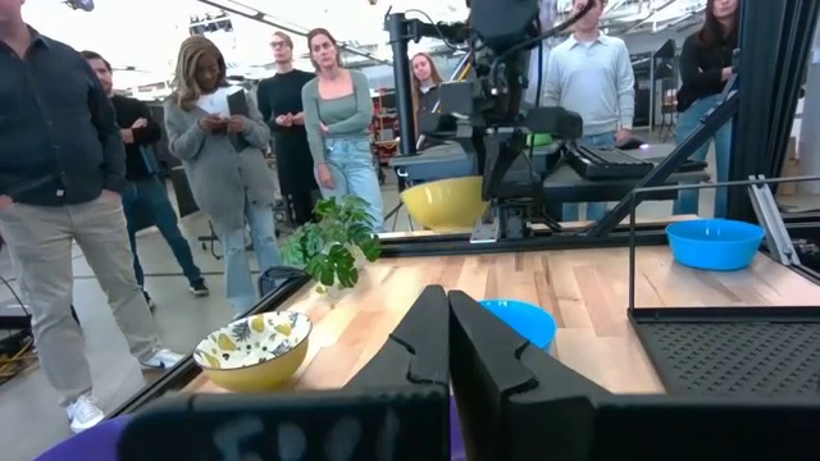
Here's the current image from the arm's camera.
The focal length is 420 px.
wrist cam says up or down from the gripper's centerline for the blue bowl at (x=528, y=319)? down
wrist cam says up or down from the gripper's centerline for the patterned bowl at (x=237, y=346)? down
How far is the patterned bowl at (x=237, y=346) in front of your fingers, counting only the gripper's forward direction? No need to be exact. about 29 centimeters
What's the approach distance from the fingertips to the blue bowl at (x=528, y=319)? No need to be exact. about 28 centimeters
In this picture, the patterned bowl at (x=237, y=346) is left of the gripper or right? left
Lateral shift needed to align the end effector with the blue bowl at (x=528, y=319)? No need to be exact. 11 centimeters to the right
